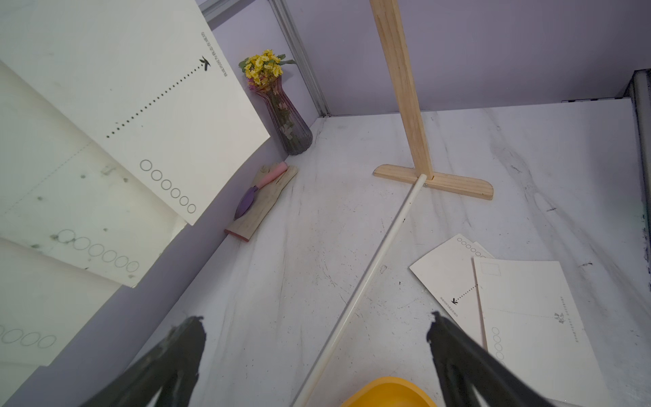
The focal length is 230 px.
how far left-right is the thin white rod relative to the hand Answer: 0.7 cm to the left
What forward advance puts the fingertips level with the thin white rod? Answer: Approximately 12.4 cm
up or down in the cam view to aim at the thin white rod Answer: Down
